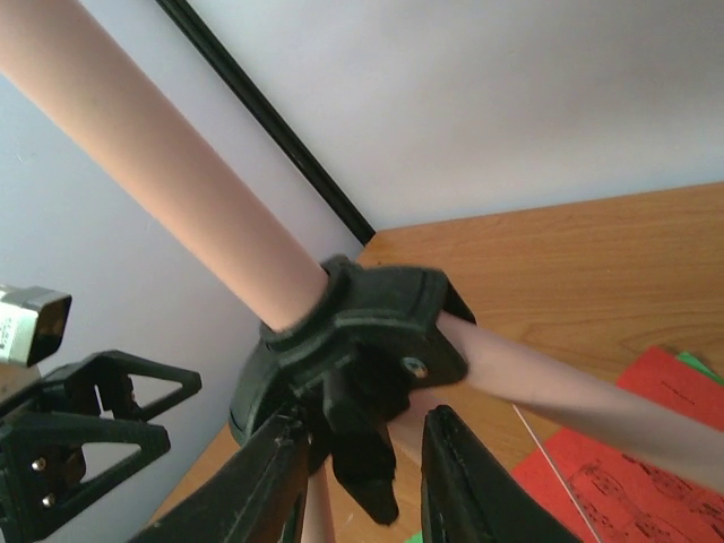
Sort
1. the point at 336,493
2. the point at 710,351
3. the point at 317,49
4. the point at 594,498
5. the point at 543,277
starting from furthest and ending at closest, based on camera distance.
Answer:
the point at 317,49, the point at 543,277, the point at 336,493, the point at 710,351, the point at 594,498

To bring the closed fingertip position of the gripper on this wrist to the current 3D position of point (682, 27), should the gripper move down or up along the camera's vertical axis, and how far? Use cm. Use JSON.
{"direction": "up", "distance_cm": 22.7}

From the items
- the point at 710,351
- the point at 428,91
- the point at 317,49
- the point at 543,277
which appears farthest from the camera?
the point at 317,49

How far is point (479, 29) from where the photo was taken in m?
0.452

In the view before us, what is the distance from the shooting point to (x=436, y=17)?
0.468 meters

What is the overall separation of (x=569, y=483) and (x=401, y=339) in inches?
11.12

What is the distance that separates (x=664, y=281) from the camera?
1.228 ft

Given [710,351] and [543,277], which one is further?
[543,277]

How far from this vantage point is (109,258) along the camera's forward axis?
66.9 centimetres

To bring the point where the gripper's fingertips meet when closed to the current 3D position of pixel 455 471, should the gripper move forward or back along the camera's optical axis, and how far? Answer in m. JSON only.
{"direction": "back", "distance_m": 0.025}

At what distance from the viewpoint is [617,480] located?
0.287 meters

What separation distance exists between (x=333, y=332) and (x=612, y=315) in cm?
36.4

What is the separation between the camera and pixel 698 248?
0.378m

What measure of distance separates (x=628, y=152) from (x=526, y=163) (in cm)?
11.6

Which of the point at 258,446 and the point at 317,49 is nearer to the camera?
the point at 258,446

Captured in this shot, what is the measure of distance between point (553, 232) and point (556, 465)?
28.6cm

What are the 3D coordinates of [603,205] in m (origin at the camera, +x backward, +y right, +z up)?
(-0.495, 0.273, 0.072)

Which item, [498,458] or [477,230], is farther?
[477,230]

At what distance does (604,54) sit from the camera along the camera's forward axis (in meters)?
0.400

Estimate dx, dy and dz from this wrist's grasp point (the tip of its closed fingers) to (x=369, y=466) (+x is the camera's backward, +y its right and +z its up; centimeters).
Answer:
(-0.9, 0.0, -1.4)

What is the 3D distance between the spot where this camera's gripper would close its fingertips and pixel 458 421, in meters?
0.020

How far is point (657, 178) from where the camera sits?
0.458m

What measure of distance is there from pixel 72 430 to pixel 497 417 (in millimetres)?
312

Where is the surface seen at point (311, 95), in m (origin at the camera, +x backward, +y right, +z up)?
(-0.694, -0.078, 0.273)

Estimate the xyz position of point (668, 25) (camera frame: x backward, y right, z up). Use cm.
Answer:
(-35.7, 25.0, 19.9)

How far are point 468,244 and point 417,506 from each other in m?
0.352

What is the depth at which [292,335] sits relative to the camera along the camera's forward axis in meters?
0.100
